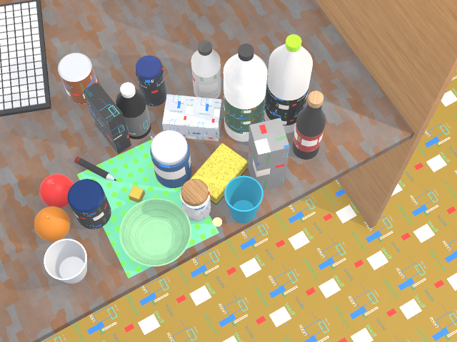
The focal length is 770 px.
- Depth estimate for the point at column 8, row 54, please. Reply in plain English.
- I'd say 1.80 metres.
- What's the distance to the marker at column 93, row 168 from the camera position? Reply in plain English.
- I'd estimate 1.68 metres.
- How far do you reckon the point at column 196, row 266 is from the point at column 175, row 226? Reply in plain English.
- Around 0.65 metres, point to point.
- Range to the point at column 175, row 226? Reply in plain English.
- Its depth is about 1.63 metres.
